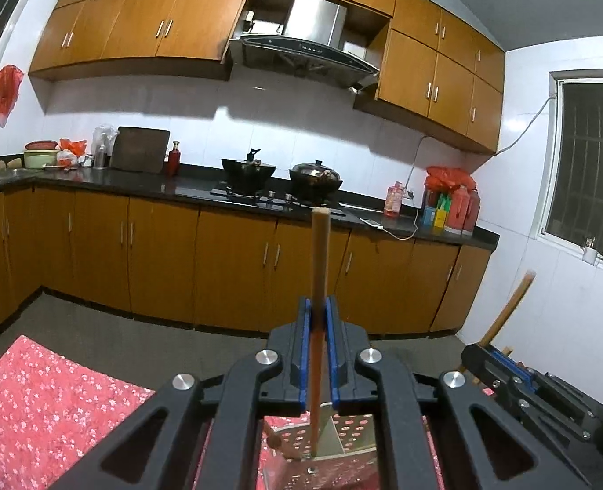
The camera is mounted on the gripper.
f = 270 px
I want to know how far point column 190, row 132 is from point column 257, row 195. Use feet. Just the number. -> 2.3
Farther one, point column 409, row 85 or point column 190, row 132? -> point column 190, row 132
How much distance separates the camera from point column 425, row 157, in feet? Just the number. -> 6.2
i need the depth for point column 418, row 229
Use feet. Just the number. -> 5.2
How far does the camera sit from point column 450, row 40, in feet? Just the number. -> 4.2
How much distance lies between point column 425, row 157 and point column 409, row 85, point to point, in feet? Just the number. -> 2.3
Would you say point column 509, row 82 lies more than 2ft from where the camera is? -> yes
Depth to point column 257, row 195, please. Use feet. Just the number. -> 4.7
